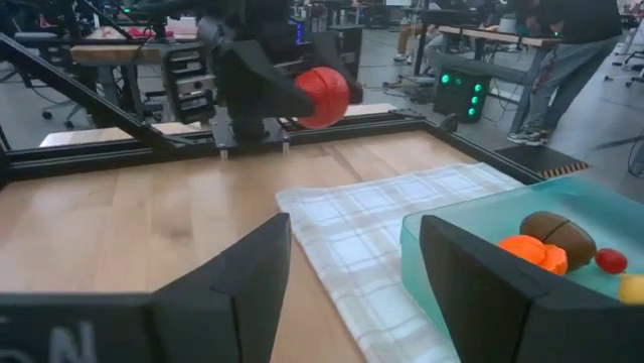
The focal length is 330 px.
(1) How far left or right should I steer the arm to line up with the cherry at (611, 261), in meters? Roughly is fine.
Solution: Roughly 0.28 m right for the cherry at (611, 261).
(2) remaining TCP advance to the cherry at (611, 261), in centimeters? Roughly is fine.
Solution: Roughly 18 cm ahead of the tips.
